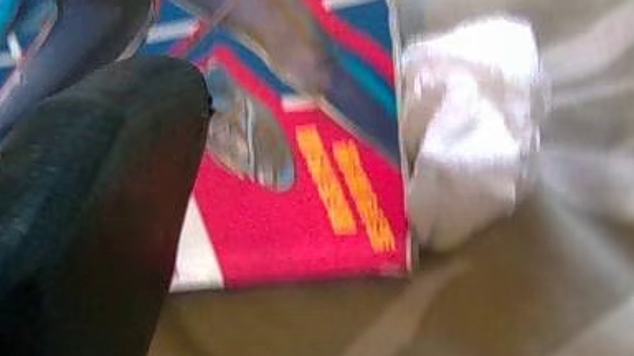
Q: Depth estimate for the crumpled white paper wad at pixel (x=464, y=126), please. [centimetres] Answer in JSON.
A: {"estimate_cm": 15.7}
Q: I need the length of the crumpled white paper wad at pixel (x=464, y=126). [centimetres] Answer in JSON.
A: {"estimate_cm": 5.2}
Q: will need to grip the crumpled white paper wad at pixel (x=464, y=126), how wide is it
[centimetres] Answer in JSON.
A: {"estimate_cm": 3.2}
